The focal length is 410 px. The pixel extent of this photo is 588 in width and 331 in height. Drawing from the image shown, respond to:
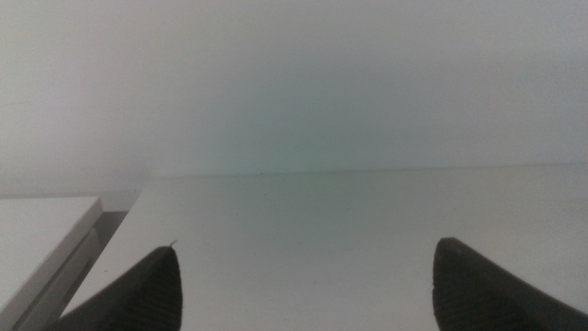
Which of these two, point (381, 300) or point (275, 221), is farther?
point (275, 221)

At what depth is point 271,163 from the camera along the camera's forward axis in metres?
0.657

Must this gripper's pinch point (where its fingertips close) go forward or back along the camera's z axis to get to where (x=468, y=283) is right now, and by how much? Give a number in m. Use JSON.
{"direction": "back", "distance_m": 0.021}

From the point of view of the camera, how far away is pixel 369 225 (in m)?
0.514

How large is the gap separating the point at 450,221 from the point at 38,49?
0.596 meters

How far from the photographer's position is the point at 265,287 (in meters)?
0.416

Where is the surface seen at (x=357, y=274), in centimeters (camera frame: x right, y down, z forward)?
(6.1, 11.0, 42.9)

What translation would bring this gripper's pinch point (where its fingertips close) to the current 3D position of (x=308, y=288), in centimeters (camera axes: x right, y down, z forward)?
(0.6, 9.1, 29.3)

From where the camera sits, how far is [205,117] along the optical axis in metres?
0.623

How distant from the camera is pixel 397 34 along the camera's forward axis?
0.581 meters

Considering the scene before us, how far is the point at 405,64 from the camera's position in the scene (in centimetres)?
59.8

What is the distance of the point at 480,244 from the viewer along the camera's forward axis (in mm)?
470

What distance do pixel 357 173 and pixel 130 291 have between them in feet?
1.898

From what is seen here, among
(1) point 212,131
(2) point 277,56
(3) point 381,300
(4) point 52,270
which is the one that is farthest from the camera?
(1) point 212,131

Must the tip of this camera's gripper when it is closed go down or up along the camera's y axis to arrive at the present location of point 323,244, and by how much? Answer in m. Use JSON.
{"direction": "down", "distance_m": 0.060}

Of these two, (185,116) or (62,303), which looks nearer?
(62,303)

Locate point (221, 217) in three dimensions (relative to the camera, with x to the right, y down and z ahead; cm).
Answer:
(-10.1, 6.6, 54.7)

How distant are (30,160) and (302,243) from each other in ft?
1.505

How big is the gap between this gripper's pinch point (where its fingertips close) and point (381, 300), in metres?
0.301

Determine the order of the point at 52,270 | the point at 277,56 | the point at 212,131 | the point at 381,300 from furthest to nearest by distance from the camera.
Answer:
the point at 212,131 → the point at 277,56 → the point at 52,270 → the point at 381,300

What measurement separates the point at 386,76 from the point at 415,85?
0.046 meters

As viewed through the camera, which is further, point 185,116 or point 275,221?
point 185,116

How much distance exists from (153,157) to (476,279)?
2.022ft

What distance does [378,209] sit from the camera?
21.62 inches

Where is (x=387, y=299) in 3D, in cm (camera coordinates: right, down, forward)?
(8.4, 12.5, 39.5)

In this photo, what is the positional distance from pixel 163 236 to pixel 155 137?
18.9 centimetres

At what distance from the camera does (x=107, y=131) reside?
24.74 inches
